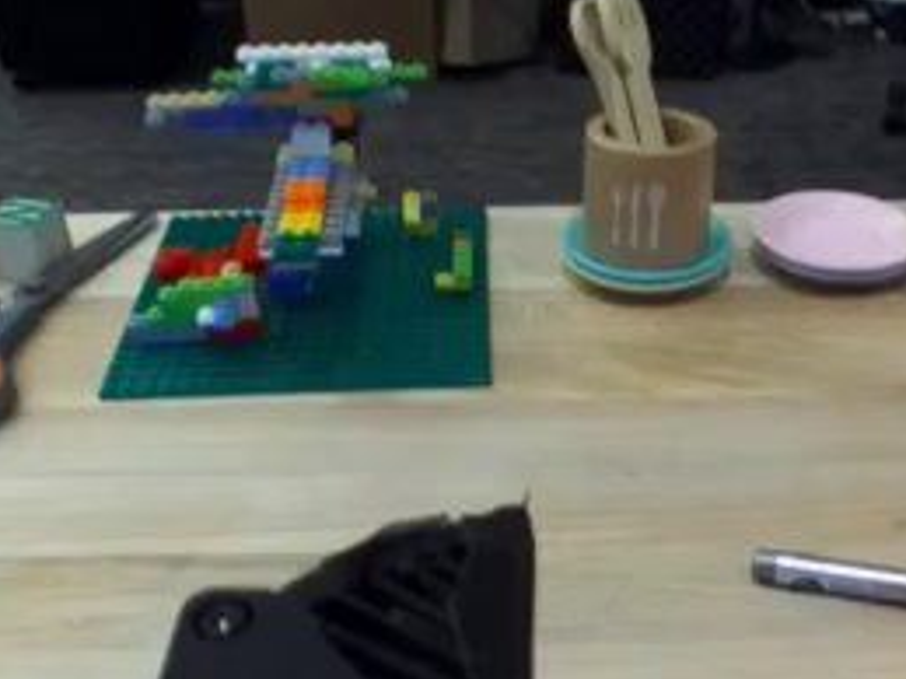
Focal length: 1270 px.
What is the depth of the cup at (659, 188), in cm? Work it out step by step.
Physical size ≈ 5.6 cm
Edges: (587, 186), (713, 191)
Size in pixels = √((713 − 587)² + (191 − 186)²) = 126 px
Distance from the camera = focal length × physical size / size in pixels = 1270 × 5.6 / 126 = 56.4 cm
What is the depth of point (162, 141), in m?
2.892
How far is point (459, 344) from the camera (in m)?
0.549
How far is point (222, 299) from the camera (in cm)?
53.2
